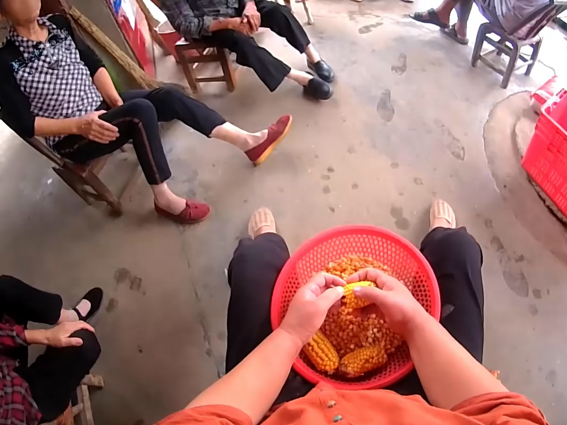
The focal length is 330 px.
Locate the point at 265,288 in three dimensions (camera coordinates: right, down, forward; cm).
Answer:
(-3.2, 13.6, 57.5)

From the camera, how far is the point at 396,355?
0.545 m

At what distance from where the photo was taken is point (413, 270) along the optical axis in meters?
0.590

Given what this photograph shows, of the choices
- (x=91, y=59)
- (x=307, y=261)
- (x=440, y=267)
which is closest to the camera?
(x=440, y=267)

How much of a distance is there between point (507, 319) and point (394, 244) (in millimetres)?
776

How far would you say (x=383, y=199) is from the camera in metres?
1.175

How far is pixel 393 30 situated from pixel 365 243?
74.35 inches

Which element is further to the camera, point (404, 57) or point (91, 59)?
point (404, 57)

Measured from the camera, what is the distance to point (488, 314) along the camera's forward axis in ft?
3.215

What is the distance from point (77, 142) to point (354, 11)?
215.1cm

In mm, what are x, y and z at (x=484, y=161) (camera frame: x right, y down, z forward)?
(889, -210, 1227)

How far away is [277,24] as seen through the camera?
133.8 centimetres

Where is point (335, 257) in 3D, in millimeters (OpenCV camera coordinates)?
(106, 92, 660)

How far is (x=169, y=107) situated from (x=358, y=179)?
778 millimetres

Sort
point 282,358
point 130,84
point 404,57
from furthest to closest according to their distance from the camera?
point 404,57
point 130,84
point 282,358

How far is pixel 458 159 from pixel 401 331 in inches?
40.91

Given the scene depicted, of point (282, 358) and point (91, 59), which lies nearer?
point (282, 358)

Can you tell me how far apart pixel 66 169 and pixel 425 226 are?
4.674ft

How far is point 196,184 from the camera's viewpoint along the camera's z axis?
133.1cm

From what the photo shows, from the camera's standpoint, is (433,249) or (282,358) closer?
(282,358)

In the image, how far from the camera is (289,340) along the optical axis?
0.474 metres

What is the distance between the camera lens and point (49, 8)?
963 millimetres

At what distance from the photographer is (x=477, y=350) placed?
0.465 meters
